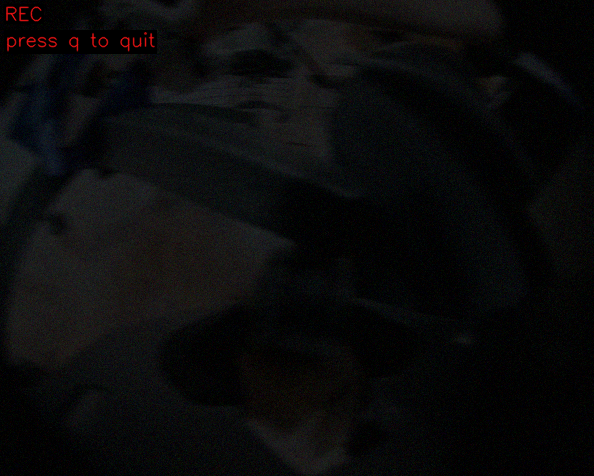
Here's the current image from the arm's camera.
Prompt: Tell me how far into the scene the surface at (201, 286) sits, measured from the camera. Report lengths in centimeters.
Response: 10.3 cm.

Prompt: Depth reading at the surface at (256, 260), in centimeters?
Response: 12.7 cm.

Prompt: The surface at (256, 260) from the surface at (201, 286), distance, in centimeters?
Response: 5.3 cm.

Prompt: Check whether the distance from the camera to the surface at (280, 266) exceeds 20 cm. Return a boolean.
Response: False

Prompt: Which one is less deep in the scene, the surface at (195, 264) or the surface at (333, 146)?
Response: The surface at (195, 264).

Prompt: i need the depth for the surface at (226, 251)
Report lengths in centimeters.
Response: 13.0 cm.

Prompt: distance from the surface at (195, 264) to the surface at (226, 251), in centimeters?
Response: 3.3 cm.

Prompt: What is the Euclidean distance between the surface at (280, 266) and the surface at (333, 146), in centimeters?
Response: 14.1 cm.

